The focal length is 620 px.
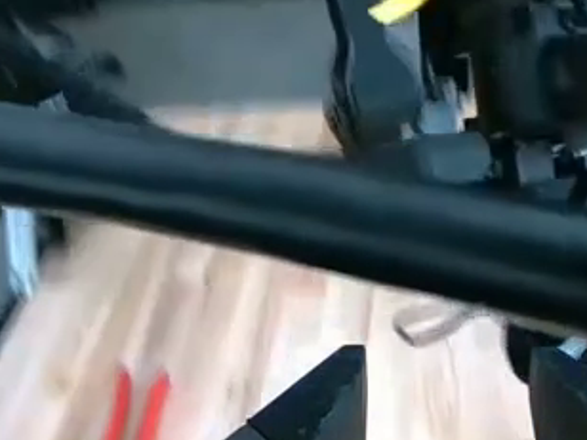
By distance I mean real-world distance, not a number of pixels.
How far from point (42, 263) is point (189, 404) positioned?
0.876 ft

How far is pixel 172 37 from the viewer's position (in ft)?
8.572

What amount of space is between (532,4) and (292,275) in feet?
1.321

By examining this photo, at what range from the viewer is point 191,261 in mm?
664

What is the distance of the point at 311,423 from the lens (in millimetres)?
73

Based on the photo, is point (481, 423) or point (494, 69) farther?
point (481, 423)

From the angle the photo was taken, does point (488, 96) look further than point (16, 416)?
No

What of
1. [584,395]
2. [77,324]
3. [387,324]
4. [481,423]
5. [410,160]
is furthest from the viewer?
[77,324]

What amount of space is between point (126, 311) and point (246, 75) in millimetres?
1793

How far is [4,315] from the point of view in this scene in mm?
669

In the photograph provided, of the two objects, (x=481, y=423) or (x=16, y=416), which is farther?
(x=16, y=416)

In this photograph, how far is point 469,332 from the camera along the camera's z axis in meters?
0.529

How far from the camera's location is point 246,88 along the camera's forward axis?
7.422 feet

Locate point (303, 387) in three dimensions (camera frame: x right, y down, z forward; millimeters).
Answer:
(2, 24, 86)

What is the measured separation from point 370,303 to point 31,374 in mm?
322

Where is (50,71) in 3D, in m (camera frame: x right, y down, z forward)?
(-0.217, -0.134, 0.614)

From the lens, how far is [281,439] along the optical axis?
69 mm

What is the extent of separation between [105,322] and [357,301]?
9.75 inches

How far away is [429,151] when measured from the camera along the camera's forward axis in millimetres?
247

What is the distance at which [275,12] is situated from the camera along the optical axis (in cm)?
261.9

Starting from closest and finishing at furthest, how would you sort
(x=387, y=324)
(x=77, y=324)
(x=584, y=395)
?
(x=584, y=395) → (x=387, y=324) → (x=77, y=324)

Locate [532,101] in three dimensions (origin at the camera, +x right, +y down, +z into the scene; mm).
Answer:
(107, -53, 265)

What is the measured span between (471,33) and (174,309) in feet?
1.420
